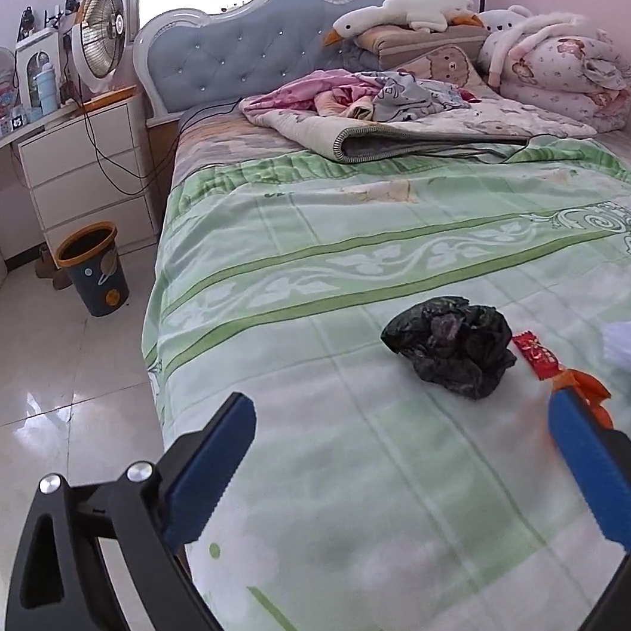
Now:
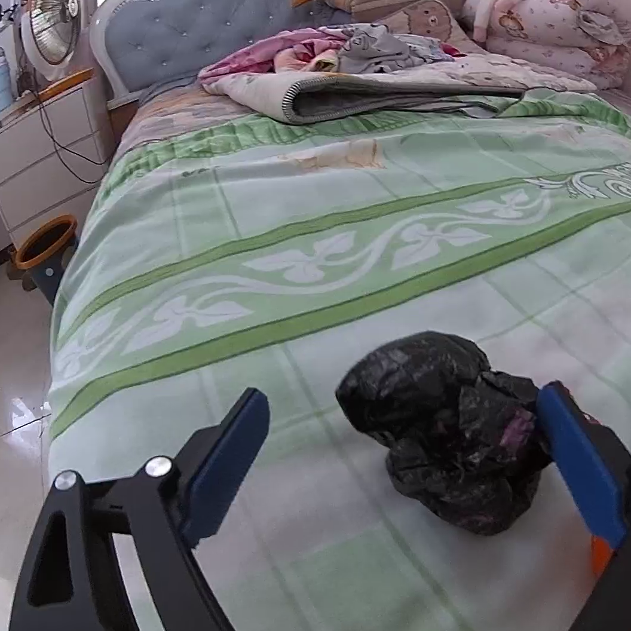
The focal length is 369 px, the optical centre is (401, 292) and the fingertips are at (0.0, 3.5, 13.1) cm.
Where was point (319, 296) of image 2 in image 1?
[381, 281]
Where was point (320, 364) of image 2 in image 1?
[386, 316]
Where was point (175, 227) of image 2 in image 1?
[268, 233]
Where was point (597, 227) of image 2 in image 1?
[570, 249]
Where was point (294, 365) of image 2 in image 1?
[372, 316]
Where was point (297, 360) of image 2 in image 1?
[373, 314]
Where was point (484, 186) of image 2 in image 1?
[489, 219]
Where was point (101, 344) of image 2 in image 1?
[223, 304]
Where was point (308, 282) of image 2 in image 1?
[373, 273]
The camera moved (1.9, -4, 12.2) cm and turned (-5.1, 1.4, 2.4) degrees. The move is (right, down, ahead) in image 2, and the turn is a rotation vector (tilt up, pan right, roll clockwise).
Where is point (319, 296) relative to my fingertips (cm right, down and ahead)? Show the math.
Same point in image 1: (381, 281)
Lens distortion: small
Without the rotation = (381, 281) rotated by (5.1, -1.4, -2.4) degrees = (371, 249)
Shift in x = 371 - 319 = 52 px
Pixels from centre = 371 - 401 = -30 px
Depth = (focal length * move right - pixels from centre * move ahead) / shift = (369 * 1.9 - (-30) * 12.2) / 52 = (701.1 - (-366)) / 52 = 1067.1 / 52 = 20.5 cm
Right of the camera = (x - centre x) * depth / focal length = (319 - 401) * 20.5 / 369 = -4.6 cm
Down from the camera = (y - centre y) * depth / focal length = (296 - 292) * 20.5 / 369 = 0.2 cm
Offset = (right, down, depth) - fingertips = (-4.6, 0.2, 20.5) - (0.0, 3.5, 13.1) = (-4.6, -3.3, 7.4) cm
Would the fingertips close on that exact spot? no
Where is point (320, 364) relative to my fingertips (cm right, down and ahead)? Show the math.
Same point in image 1: (386, 316)
Lens distortion: small
Without the rotation = (386, 316) rotated by (5.1, -1.4, -2.4) degrees = (377, 284)
Shift in y = 284 - 364 = -80 px
Pixels from centre = 284 - 292 = -8 px
Depth = (focal length * move down - pixels from centre * move ahead) / shift = (369 * (-4) - (-8) * 12.2) / (-80) = (-1476 - (-97.6)) / (-80) = -1378.4 / (-80) = 17.2 cm
Right of the camera: about -3.9 cm
Down from the camera: about 3.5 cm
Offset = (right, down, depth) - fingertips = (-3.9, 3.5, 17.2) - (0.0, 3.5, 13.1) = (-3.9, 0.0, 4.1) cm
Would the fingertips close on that exact spot? no
